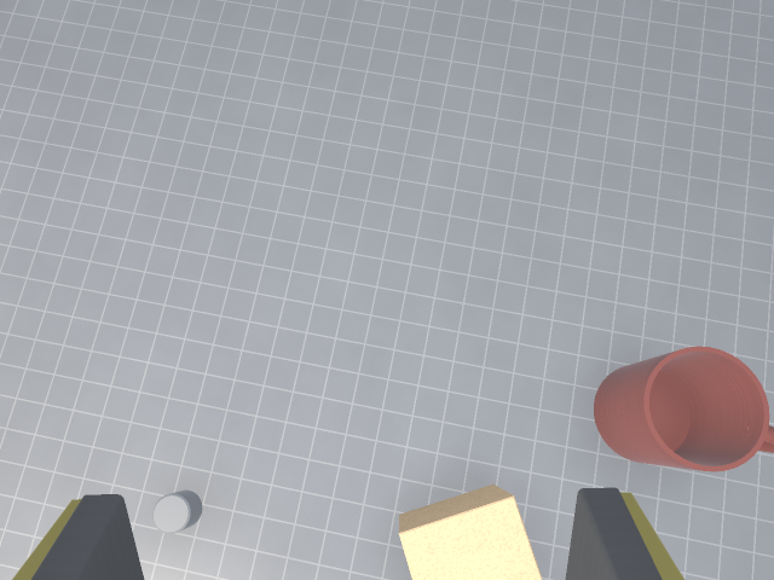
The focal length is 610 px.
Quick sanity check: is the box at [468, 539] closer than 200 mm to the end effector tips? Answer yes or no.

No

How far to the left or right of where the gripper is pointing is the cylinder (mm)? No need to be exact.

135 mm left

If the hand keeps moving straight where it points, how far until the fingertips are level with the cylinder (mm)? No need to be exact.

About 226 mm

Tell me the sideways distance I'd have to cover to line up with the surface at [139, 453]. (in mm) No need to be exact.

174 mm left

